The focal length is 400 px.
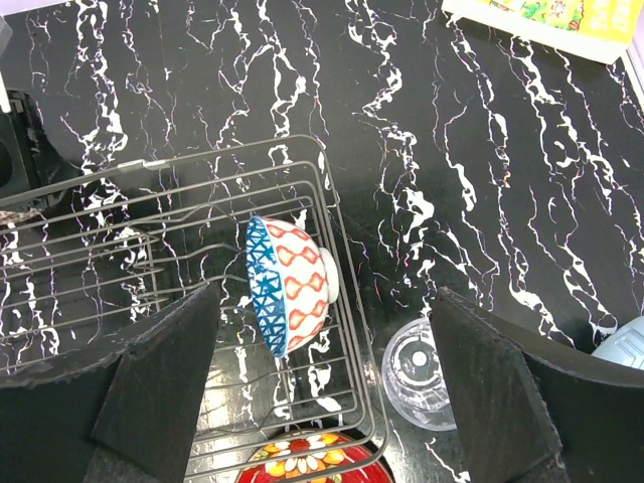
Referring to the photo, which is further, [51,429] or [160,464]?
[160,464]

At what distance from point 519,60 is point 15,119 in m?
0.494

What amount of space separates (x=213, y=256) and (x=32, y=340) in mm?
211

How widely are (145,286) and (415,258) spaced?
0.934 feet

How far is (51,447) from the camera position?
0.061m

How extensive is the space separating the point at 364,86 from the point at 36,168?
1.090 feet

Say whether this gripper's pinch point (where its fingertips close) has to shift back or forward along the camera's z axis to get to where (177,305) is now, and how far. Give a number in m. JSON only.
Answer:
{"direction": "back", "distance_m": 0.028}

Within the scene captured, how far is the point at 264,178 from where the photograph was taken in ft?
1.414

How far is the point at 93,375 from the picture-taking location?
2.79 inches

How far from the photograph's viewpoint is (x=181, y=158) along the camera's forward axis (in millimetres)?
433

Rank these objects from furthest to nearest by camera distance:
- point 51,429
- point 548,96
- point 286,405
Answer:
point 548,96 > point 286,405 > point 51,429

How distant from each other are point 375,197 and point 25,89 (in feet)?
1.444

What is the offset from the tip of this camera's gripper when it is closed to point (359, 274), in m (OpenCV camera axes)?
(0.036, 0.010, 0.256)

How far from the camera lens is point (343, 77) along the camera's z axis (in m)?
0.448

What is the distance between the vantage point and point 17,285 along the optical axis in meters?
0.425

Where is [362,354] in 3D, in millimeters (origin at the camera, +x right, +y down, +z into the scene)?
(36, 108, 390)

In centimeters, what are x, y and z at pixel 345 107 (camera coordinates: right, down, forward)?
(2.2, -15.5, 44.1)

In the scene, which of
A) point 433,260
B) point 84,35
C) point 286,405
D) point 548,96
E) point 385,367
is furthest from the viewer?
point 84,35

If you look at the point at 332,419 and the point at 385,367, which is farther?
the point at 332,419

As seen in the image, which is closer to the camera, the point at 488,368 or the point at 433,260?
the point at 488,368

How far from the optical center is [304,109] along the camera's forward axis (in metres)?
0.443

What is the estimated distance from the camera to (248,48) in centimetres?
46.2

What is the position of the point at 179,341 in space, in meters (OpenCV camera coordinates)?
(-0.041, 0.027, 0.111)

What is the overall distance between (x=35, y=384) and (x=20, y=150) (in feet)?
1.116

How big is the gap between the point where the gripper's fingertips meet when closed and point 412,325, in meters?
0.191

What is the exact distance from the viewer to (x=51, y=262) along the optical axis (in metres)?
0.427

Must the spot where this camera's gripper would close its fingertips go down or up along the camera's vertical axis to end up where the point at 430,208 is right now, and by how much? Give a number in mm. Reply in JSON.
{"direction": "up", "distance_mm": 58}
